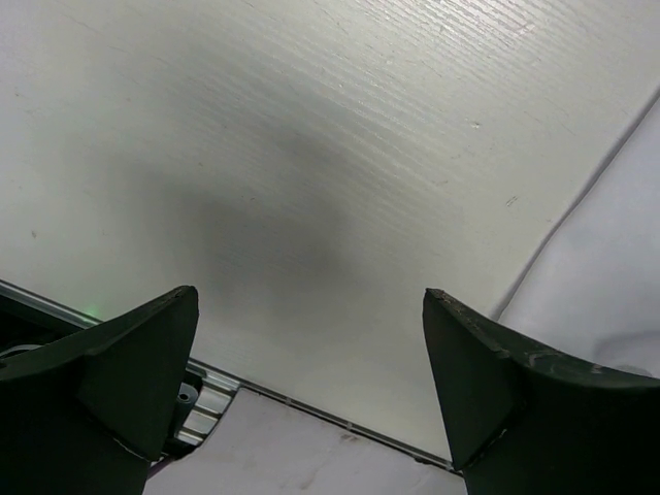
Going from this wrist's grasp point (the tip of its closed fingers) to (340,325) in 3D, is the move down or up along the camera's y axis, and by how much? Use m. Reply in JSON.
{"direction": "down", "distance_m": 0.032}

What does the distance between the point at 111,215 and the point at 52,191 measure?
3.6 cm

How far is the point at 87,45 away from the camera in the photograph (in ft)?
0.641

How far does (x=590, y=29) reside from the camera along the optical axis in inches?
7.11

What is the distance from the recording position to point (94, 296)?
0.268 m

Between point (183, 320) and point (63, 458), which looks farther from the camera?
point (183, 320)

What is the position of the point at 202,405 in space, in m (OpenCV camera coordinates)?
(-0.093, 0.120, 0.314)

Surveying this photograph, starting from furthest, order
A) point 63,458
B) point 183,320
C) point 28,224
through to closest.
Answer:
1. point 28,224
2. point 183,320
3. point 63,458

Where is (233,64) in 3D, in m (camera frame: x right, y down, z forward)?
(-0.043, -0.091, 0.196)

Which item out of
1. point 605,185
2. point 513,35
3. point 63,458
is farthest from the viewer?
point 605,185

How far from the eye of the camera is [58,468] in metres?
0.075

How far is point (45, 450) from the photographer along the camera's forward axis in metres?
0.071

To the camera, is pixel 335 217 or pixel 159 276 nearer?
pixel 335 217

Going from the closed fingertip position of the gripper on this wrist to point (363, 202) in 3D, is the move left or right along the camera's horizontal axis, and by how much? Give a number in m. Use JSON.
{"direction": "right", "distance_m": 0.028}

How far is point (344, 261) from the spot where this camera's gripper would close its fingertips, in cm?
9.9

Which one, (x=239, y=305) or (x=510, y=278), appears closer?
(x=510, y=278)

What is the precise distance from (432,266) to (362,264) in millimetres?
42

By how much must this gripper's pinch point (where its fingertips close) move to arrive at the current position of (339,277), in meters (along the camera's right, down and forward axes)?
(0.016, 0.000, 0.102)

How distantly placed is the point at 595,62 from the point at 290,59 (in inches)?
5.64

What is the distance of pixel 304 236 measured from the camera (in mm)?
239

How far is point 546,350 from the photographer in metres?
0.087

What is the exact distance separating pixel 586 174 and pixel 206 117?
0.662 ft

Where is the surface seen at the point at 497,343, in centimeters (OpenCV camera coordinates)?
(3.9, 2.1, 9.1)

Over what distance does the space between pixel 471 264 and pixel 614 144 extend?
3.69 inches

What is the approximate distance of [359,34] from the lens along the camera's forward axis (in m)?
0.187

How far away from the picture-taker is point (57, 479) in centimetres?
7.7

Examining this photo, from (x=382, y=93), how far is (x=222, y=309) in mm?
166
